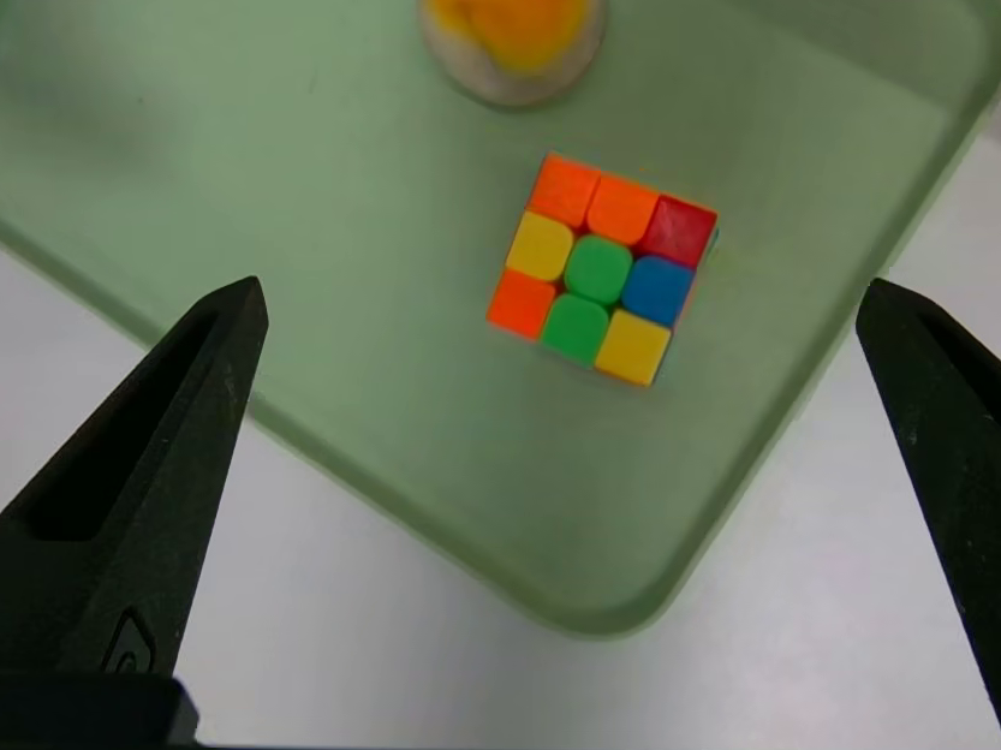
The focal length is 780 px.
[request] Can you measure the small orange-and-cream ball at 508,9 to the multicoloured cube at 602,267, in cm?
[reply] 9.3 centimeters
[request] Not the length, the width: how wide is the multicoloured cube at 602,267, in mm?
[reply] 55 millimeters
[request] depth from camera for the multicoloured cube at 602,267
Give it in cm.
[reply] 23.5 centimeters
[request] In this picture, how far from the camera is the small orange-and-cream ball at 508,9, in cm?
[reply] 25.5 centimeters
